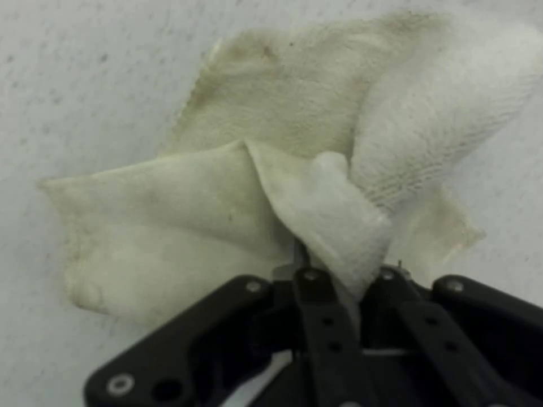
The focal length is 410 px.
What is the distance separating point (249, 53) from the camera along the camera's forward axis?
0.174 meters

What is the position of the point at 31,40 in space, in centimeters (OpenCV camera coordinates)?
(-9.5, -6.5, 16.0)

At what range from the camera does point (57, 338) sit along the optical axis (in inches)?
8.47

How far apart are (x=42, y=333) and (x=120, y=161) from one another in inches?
4.16

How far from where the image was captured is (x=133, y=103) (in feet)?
0.579

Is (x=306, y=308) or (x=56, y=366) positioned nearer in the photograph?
(x=306, y=308)

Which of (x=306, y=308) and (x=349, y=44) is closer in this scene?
(x=306, y=308)

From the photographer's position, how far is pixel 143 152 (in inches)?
7.31

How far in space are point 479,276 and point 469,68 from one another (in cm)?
15.7

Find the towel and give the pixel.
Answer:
(199, 226)

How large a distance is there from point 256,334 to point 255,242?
1.86 inches

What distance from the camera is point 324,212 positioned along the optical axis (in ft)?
0.449

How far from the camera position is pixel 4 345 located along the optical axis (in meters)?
0.211

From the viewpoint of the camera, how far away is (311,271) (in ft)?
0.426

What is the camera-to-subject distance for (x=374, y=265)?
13.6 centimetres

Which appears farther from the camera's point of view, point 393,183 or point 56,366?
point 56,366

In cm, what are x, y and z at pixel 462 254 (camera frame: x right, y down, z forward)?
(10.9, 2.9, 24.5)

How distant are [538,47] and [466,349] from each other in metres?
0.107
